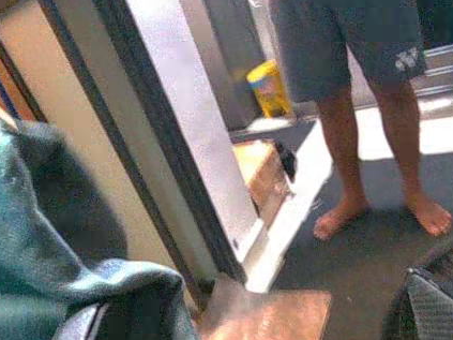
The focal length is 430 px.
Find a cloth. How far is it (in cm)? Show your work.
Location: (364, 13)
Opposite edges: (279, 46), (418, 18)
Span in pixels = √((418 - 279)² + (46 - 18)²) = 142 px
True span ≈ 32.7 cm
Distance from the camera = focal length × true span / span in pixels = 430 × 32.7 / 142 = 99.0 cm
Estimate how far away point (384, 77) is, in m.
1.06
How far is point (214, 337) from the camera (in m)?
1.16
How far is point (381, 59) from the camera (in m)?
1.04
